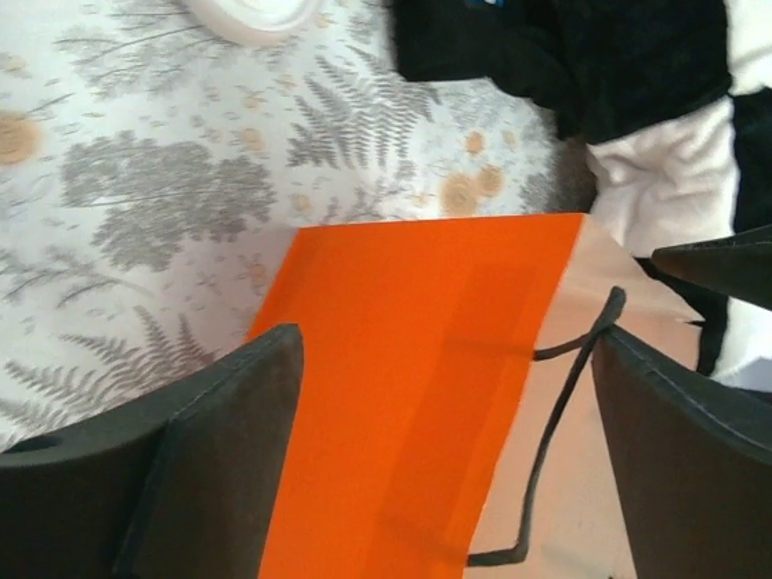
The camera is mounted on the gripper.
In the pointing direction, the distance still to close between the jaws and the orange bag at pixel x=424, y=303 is 9.0 cm.
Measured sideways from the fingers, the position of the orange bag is 1.5 cm to the left.
